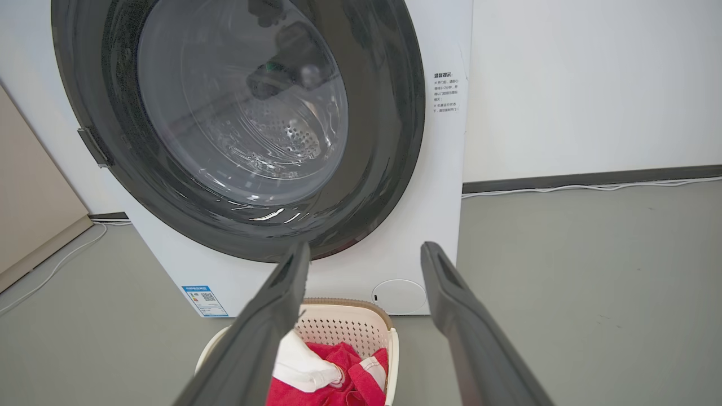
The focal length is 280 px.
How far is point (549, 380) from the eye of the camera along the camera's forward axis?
1.586 feet

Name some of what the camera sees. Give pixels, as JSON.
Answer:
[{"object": "basket", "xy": [347, 322]}, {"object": "white cable", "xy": [598, 188]}]

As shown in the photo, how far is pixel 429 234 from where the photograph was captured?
1.563 ft
